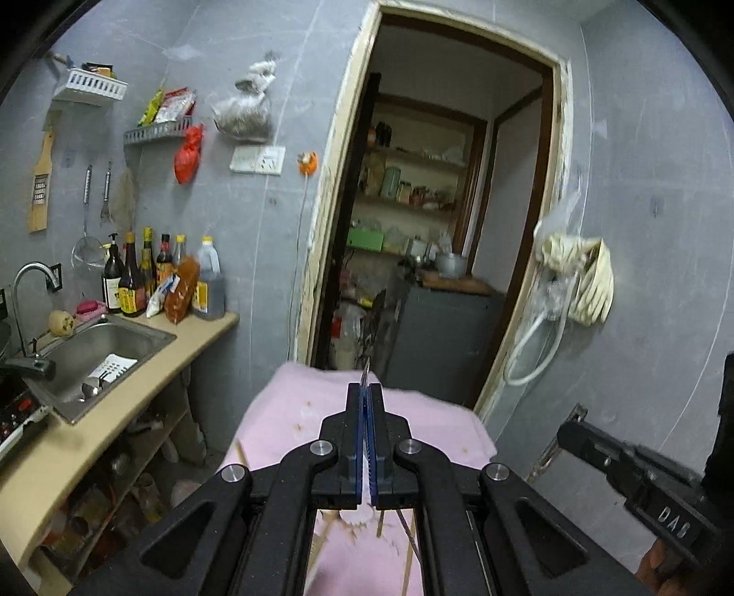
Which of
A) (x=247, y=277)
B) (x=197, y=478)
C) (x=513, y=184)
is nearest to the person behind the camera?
(x=247, y=277)

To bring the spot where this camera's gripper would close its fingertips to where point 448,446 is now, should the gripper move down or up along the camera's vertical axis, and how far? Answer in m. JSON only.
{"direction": "down", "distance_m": 0.223}

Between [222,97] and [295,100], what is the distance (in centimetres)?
26.6

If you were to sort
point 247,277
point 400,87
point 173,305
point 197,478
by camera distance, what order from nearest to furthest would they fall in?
point 173,305, point 247,277, point 197,478, point 400,87

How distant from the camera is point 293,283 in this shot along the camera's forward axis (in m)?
0.845

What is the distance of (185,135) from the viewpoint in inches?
24.10

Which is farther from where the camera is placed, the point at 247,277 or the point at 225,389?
the point at 225,389

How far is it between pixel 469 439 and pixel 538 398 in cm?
47.5

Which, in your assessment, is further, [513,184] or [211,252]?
[513,184]

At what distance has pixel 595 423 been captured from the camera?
1.720ft

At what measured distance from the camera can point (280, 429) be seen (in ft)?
1.538

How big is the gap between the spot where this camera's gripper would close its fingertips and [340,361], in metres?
1.779

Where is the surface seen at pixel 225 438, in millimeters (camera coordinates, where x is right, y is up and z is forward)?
(-609, -527, 1066)

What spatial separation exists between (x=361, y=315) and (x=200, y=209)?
129.4cm

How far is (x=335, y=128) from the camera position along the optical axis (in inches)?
26.82

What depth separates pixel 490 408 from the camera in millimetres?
975

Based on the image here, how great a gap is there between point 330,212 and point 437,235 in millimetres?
1453

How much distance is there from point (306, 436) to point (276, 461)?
0.260 ft

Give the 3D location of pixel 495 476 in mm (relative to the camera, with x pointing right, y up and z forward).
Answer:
(37, -43, 63)

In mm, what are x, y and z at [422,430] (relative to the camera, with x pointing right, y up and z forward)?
(124, -231, 548)

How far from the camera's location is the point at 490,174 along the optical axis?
1.608 meters

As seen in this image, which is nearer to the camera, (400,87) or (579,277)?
(579,277)

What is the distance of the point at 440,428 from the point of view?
22.10 inches

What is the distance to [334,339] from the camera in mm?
1821

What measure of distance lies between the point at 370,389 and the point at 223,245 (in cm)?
85.8

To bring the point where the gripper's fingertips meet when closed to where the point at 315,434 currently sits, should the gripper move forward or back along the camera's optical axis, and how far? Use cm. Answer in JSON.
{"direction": "forward", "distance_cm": 35.0}

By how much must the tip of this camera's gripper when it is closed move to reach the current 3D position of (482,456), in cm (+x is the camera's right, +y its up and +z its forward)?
(24.7, -24.7, 36.5)
